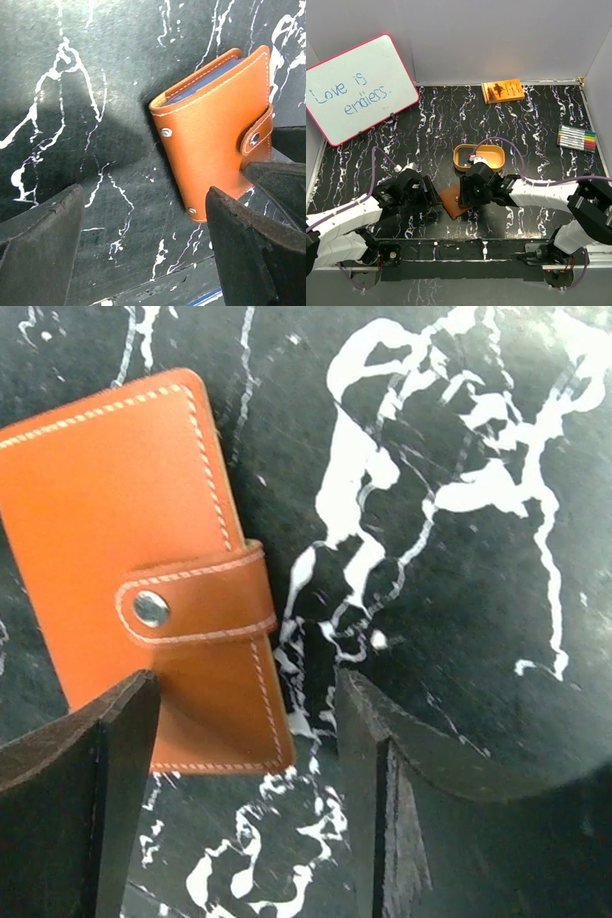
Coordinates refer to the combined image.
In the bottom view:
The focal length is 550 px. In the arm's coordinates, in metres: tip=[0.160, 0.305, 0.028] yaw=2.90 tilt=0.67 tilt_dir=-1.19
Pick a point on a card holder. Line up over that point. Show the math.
Card holder: pixel (126, 548)
Where the gripper would land: (243, 683)
Offset right in the picture ~ -0.029 m
Offset up in the picture ~ 0.036 m
Picture right, in the arm's axes = (cos(yaw), sin(yaw)) = (cos(2.90), sin(2.90)) = (-0.971, 0.239)
Picture up, in the arm's axes = (-sin(yaw), cos(yaw)) = (-0.239, -0.971)
Move = offset right * picture right + offset up * picture up = -0.029 * (-0.971, 0.239) + 0.036 * (-0.239, -0.971) = (0.020, -0.042) m
Goal = tip + move = (0.160, 0.305) + (0.020, -0.042) = (0.180, 0.263) m
Distance to move = sqrt(0.020**2 + (-0.042)**2) = 0.047 m
Lined up to begin with (within 0.02 m)? 0.047 >= 0.02, so no
